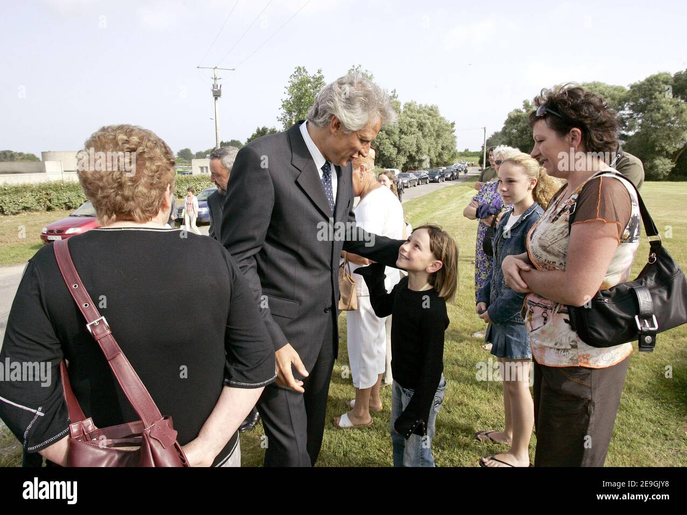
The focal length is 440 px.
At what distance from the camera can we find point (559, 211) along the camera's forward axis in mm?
1927

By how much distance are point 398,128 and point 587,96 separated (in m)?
55.7

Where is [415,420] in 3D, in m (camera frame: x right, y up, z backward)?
(0.38, -0.85, -2.28)

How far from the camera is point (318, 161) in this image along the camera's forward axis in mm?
2276

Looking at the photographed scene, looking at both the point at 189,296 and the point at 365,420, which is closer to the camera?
the point at 189,296

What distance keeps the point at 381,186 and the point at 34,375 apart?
3030 mm

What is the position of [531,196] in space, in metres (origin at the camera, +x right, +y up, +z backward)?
(1.40, 0.46, -3.25)

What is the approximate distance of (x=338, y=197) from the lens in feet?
7.84

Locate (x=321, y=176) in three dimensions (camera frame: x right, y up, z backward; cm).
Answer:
(-12, 42, -231)

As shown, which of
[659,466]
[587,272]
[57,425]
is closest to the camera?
[57,425]

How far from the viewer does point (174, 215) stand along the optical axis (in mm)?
5234

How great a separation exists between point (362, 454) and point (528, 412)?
1234 millimetres

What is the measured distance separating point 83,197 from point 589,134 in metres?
25.8

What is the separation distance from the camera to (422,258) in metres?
2.51

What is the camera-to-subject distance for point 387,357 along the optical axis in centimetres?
428

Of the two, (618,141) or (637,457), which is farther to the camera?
(637,457)

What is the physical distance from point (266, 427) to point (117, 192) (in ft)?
4.78

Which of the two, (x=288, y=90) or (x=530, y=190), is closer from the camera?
(x=530, y=190)

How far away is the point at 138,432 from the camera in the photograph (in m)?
1.36

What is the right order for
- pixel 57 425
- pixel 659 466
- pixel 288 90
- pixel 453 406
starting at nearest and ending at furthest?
pixel 57 425 < pixel 659 466 < pixel 453 406 < pixel 288 90

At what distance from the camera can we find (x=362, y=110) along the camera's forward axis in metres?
2.09

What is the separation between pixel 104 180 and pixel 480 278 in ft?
12.5

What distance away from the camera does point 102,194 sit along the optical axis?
1.32m
